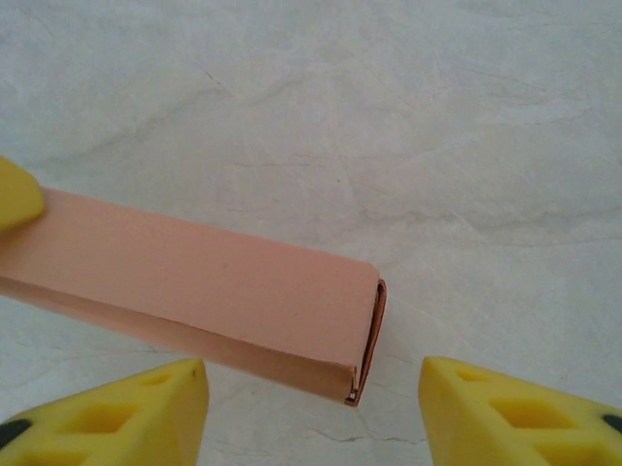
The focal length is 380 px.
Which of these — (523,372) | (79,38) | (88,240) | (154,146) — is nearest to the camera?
(88,240)

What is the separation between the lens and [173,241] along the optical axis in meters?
0.132

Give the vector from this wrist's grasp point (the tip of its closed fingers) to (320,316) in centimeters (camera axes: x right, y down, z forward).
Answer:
(0.3, -1.1, 2.2)

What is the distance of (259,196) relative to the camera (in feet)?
0.808

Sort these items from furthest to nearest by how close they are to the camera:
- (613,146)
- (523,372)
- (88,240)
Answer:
(613,146)
(523,372)
(88,240)

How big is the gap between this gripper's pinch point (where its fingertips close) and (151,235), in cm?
7.8

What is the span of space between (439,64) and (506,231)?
118mm

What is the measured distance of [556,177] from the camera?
22.0cm

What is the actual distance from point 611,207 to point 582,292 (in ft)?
0.172

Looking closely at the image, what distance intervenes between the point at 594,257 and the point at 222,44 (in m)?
0.279

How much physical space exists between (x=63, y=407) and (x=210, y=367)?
0.163 metres

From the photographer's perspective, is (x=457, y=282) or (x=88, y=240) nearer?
(x=88, y=240)

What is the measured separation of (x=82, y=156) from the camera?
0.276 m

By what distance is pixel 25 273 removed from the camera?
12.6 centimetres

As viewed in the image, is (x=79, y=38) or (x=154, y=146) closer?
(x=154, y=146)

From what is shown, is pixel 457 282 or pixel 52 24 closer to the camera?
pixel 457 282

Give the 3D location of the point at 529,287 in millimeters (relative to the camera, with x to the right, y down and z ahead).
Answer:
(122, 29, 208)

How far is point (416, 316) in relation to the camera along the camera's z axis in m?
0.214

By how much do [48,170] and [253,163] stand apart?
0.513 feet

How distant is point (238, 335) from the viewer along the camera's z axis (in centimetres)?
11.2

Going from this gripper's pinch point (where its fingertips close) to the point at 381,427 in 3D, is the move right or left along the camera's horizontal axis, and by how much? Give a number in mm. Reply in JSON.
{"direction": "right", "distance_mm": 39}

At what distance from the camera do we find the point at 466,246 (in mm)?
219

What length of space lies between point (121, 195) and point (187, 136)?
0.200 feet

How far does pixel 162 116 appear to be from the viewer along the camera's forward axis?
273 millimetres

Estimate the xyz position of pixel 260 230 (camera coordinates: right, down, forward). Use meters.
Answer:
(-0.029, -0.002, 0.240)

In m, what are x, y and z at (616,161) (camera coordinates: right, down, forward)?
(0.178, -0.042, 0.217)

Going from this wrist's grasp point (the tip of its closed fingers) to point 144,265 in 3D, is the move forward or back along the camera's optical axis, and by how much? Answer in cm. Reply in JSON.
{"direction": "forward", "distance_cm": 3.4}
